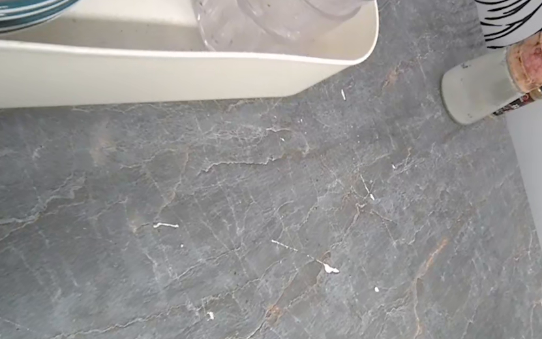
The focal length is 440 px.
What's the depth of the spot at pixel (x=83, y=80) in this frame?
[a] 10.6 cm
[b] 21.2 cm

b

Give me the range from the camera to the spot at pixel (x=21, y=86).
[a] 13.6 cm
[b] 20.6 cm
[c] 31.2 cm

b

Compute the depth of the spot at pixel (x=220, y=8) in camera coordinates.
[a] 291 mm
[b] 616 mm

a

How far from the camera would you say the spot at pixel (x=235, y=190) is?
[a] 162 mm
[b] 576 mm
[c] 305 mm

c

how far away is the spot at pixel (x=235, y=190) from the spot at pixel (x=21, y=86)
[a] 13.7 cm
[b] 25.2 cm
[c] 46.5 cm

a

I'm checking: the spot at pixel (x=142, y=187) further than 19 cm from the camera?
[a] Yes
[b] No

a

